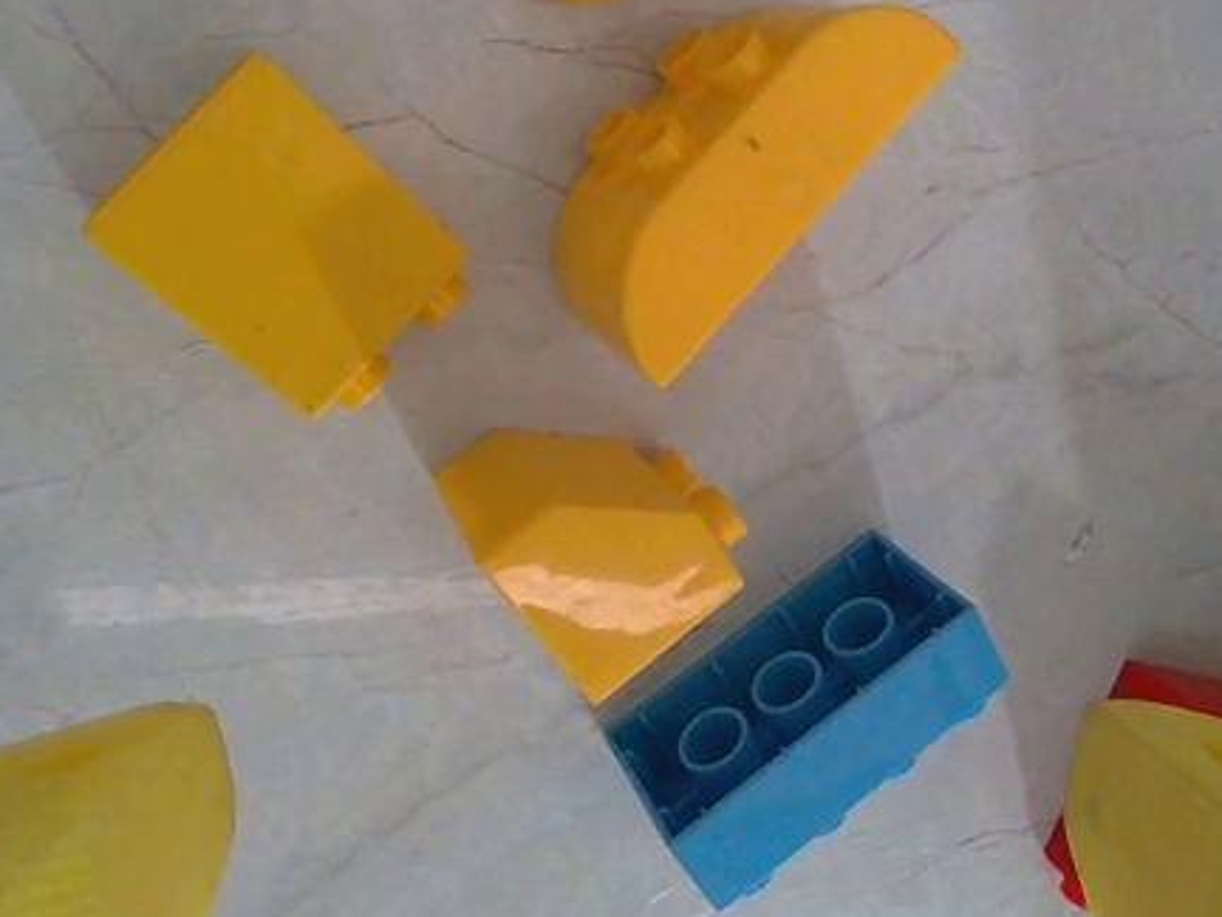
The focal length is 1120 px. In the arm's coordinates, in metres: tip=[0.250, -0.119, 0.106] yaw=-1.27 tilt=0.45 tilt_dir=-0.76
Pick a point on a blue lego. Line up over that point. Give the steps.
Blue lego: at (748, 759)
Where the gripper would land: (419, 439)
Offset right in the image ≈ 0.047 m
Offset up in the image ≈ -0.057 m
Image right, in the arm's axes = (cos(yaw), sin(yaw)) = (cos(-1.27), sin(-1.27)) = (0.296, -0.955)
Image up, in the arm's axes = (-sin(yaw), cos(yaw)) = (0.955, 0.296)
Move = offset right × image right + offset up × image up = 0.047 × (0.296, -0.955) + (-0.057) × (0.955, 0.296) = (-0.041, -0.062) m
Target = tip + move = (0.250, -0.119) + (-0.041, -0.062) = (0.209, -0.181) m
Length of the move = √((-0.041)² + (-0.062)²) = 0.074 m
Already lined up (within 0.02 m)? 0.074 ≥ 0.02, so no
